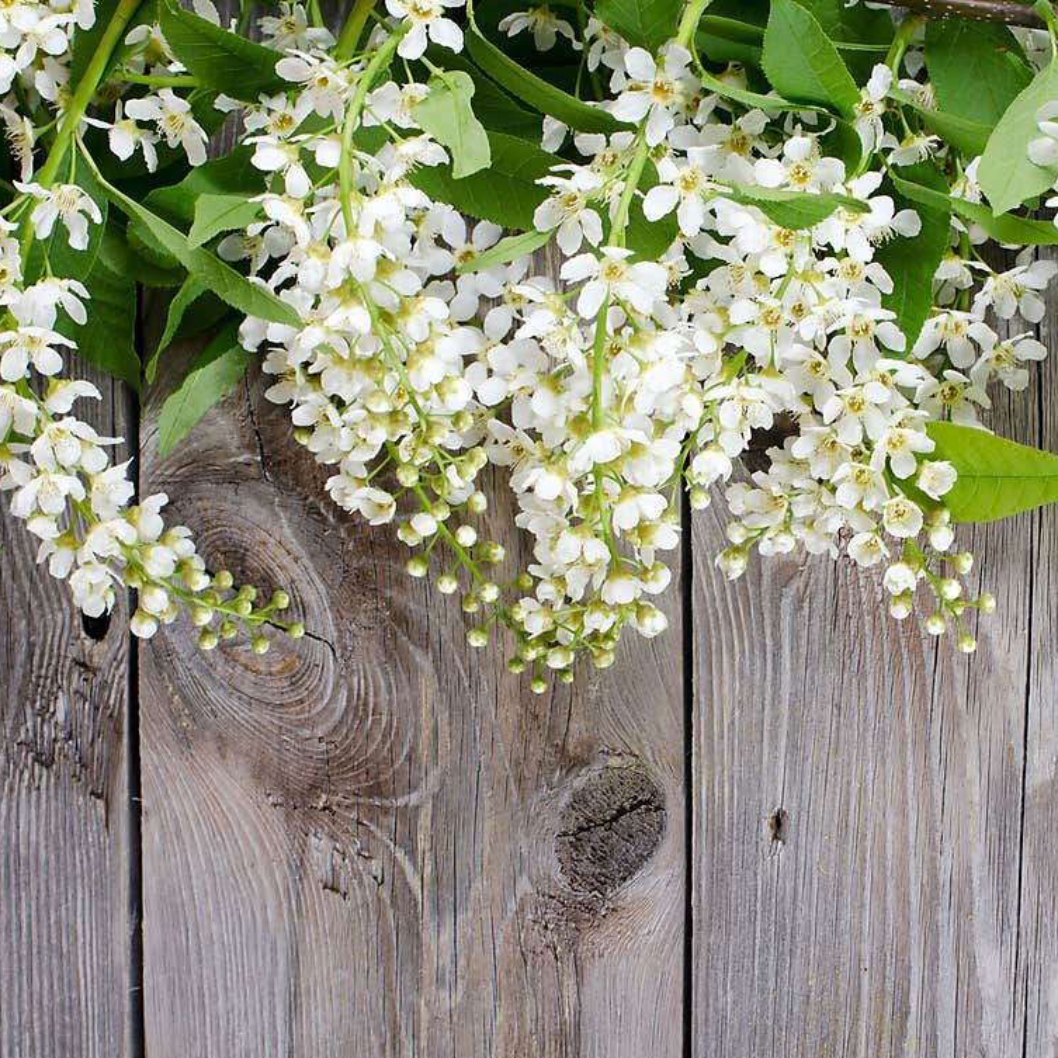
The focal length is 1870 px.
What's the range from the camera to the green leaf located at (208,267) (inches)?
13.0 inches
Camera-to-brown wood knot located at (609,835) range (inches)?
15.7 inches
Is point (602,548) more than 24 inches from where the picture was taken?
no
